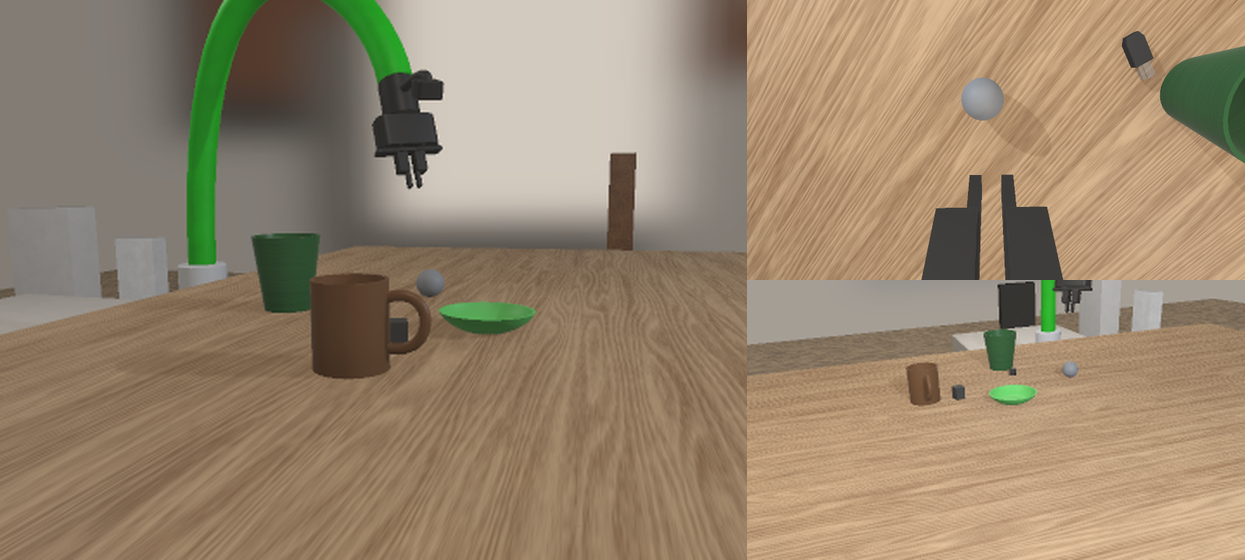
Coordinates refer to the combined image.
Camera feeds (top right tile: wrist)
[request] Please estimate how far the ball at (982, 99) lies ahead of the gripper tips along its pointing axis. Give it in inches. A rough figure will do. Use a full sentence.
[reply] Counting only the direction the gripper points, the ball at (982, 99) is ahead of the jaw tips by 5 in.
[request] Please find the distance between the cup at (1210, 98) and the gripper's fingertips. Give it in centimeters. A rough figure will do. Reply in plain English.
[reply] Straight-line range from the fingertips to the cup at (1210, 98): 17 cm.
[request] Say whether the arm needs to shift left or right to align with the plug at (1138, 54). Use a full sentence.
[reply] Aligning the TCP with the plug at (1138, 54) requires a shift to the right.
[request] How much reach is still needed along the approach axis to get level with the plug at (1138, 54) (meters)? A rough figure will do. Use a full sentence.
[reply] Looking down the gripper's axis, the fingertips are behind the plug at (1138, 54) by 0.15 m.
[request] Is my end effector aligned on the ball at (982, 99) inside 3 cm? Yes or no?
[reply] Yes.
